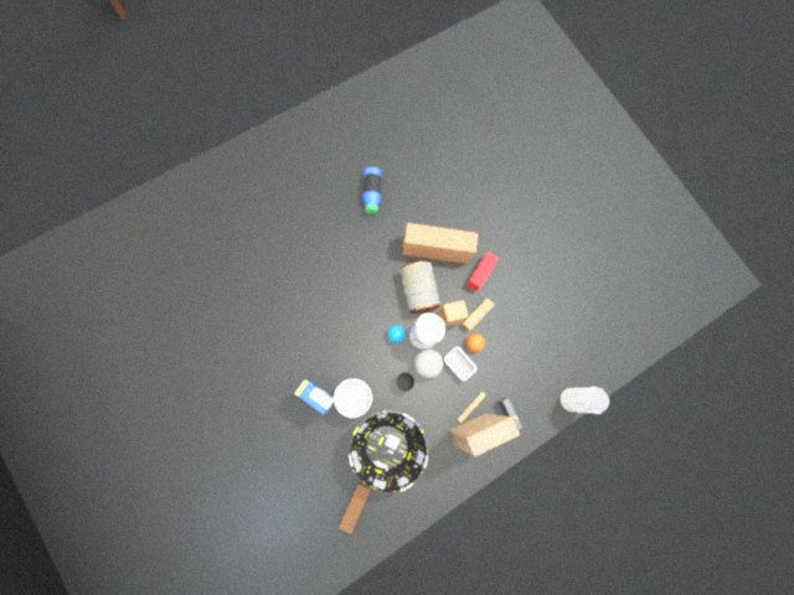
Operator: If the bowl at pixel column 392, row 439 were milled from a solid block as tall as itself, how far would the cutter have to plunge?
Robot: 83 mm
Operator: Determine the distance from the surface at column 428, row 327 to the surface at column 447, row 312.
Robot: 65 mm
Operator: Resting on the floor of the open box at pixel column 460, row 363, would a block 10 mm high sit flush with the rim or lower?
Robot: Yes
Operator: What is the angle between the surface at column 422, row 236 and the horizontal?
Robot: 0 degrees
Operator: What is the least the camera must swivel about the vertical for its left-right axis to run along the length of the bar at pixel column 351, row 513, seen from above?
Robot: 65 degrees
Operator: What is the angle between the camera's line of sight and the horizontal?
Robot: 77 degrees
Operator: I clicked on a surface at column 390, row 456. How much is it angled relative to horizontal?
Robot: 0 degrees
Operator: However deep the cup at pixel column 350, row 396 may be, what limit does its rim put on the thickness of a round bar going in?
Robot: 77 mm
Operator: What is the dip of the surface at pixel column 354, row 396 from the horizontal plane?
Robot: 0 degrees
